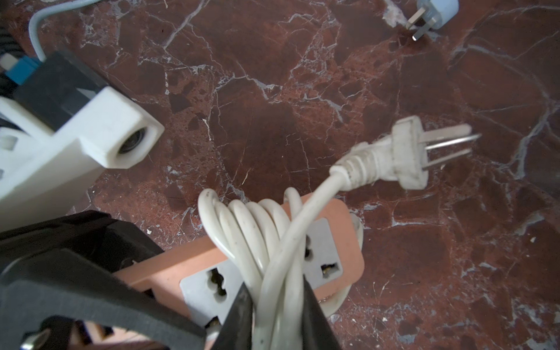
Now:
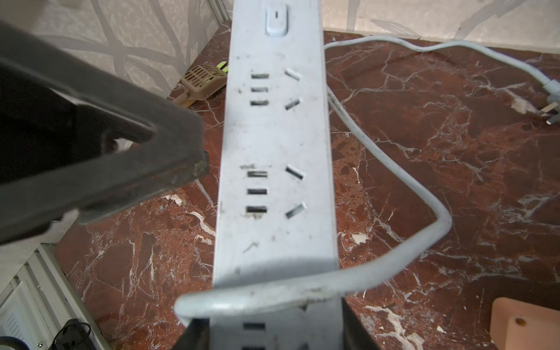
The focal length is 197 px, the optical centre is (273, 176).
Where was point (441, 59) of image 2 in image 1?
out of view
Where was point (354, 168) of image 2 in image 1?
[205, 120]
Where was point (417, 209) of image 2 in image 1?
[273, 166]
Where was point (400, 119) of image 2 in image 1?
[260, 42]
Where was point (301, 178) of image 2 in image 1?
moved
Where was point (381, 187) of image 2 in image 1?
[235, 142]
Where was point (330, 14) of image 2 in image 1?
out of view
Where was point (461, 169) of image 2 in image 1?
[323, 108]
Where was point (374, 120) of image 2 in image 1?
[229, 45]
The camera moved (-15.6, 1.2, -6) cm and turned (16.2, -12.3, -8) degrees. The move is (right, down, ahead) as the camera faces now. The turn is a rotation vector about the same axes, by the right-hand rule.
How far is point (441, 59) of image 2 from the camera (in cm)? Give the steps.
Match in image 1: out of view, so can't triangulate
Estimated depth ≈ 34.7 cm
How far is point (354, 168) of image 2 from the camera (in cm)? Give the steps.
Match in image 1: (205, 120)
Lens distortion: small
Corrected for the turn = (205, 120) rotated by (-16.2, 12.3, 8) degrees = (256, 173)
Disparity in x = 256 - 354 = -98 px
Pixels from centre = 256 - 273 = -17 px
Depth = (focal length · move right - pixels from centre · move ahead) / disparity = (197 · (-15.6) - (-17) · (-6)) / (-98) = (-3073.2 - 102) / (-98) = -3175.2 / (-98) = 32.4 cm
